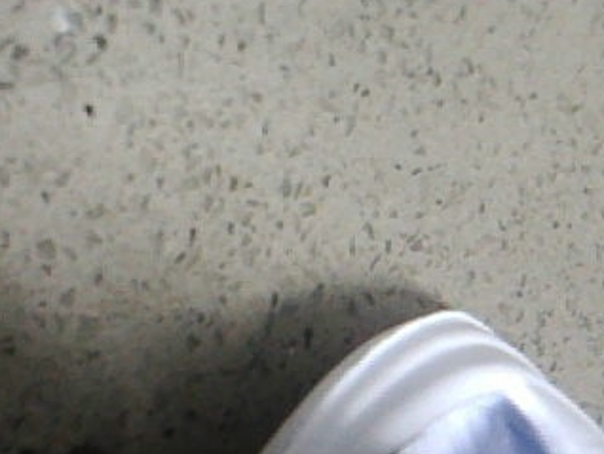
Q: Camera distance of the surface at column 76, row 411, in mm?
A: roughly 118 mm
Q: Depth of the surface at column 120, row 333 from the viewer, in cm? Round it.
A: roughly 12 cm
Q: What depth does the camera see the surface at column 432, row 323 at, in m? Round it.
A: roughly 0.14 m
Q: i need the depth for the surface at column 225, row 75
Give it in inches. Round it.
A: roughly 5 in
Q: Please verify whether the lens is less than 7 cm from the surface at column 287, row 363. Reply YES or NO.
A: NO
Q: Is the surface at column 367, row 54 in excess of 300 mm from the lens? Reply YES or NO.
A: NO
